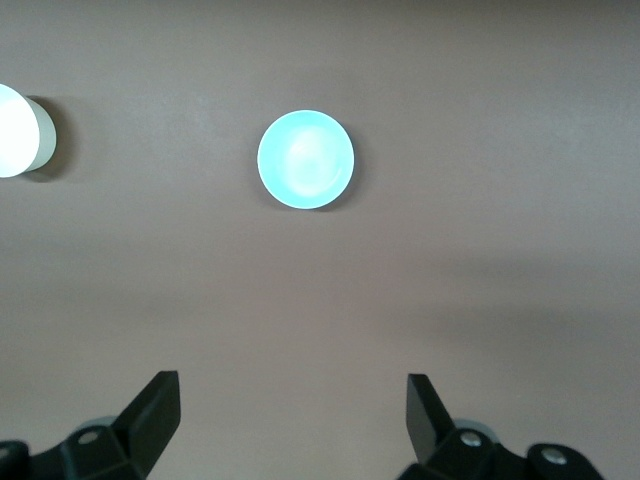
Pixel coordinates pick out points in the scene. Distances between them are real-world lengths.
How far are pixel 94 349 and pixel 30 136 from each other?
1.035 ft

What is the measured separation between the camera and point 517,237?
512 mm

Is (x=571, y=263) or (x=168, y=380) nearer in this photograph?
(x=168, y=380)

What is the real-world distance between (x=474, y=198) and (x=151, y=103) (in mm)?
454

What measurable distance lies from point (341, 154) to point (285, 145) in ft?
0.245

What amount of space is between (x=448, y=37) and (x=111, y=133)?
0.468 metres

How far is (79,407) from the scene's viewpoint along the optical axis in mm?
602

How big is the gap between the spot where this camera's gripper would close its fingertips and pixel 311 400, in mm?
441

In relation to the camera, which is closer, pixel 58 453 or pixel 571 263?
pixel 58 453

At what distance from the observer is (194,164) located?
53.3cm

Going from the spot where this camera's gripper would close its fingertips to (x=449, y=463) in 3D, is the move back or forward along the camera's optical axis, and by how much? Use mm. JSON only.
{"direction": "back", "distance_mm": 69}

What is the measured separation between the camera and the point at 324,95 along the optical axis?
1.659 ft

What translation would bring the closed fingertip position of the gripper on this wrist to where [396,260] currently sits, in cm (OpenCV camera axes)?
(11.2, -3.4, 36.6)

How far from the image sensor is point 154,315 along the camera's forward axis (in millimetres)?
569

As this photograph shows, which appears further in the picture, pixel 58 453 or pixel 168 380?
pixel 168 380

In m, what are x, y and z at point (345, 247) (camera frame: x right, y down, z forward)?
(0.032, 0.008, 0.534)

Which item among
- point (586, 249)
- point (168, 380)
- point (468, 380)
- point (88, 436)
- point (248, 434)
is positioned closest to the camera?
point (88, 436)

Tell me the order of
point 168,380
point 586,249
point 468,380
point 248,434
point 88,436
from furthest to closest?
1. point 248,434
2. point 468,380
3. point 586,249
4. point 168,380
5. point 88,436

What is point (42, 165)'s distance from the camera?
21.29 inches

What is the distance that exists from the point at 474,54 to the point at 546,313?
1.164 feet

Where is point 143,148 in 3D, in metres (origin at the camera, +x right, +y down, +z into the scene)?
(-0.249, -0.129, 0.535)

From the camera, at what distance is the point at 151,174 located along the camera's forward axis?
539mm

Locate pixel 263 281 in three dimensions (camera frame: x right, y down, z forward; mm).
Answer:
(-84, 57, 549)

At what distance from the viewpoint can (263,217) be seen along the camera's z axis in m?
0.537

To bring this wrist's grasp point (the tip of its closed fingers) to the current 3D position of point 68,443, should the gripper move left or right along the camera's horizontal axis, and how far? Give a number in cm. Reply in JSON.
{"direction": "left", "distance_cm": 5.8}

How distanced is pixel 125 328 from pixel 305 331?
27.1cm

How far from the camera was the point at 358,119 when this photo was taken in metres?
0.507
